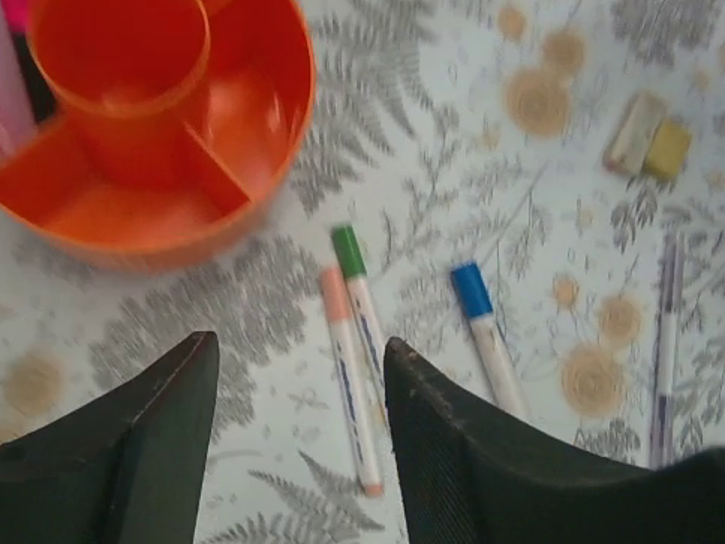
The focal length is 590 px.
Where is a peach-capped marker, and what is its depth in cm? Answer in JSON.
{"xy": [331, 279], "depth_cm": 32.1}
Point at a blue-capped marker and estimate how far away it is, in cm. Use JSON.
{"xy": [468, 279], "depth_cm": 32.6}
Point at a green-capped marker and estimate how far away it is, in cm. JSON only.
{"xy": [345, 237], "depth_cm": 32.6}
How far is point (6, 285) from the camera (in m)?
0.302
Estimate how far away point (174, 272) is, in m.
0.315
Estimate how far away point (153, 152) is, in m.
0.242
